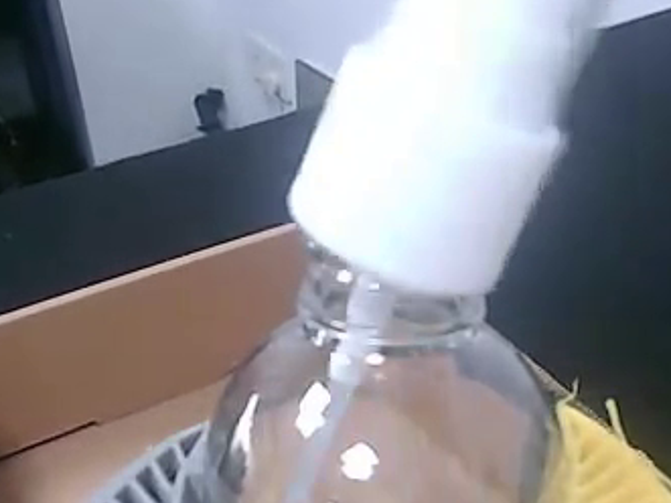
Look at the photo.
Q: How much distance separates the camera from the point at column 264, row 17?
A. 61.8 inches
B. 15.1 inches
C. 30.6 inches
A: A. 61.8 inches
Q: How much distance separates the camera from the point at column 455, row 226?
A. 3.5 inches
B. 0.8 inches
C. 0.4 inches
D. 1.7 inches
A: A. 3.5 inches
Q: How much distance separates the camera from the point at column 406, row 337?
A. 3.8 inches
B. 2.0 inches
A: A. 3.8 inches
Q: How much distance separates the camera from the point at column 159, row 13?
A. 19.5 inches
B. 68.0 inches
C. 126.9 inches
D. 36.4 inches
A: B. 68.0 inches
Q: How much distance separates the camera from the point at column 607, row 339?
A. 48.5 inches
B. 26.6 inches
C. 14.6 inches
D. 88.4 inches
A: C. 14.6 inches
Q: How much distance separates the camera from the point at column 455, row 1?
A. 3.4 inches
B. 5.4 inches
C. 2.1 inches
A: A. 3.4 inches
